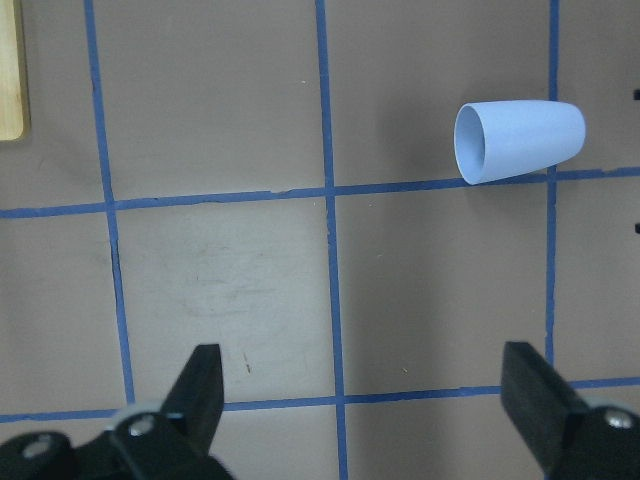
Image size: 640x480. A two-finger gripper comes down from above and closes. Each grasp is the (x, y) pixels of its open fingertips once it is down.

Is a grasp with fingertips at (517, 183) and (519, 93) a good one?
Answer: Yes

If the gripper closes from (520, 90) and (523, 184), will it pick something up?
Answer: Yes

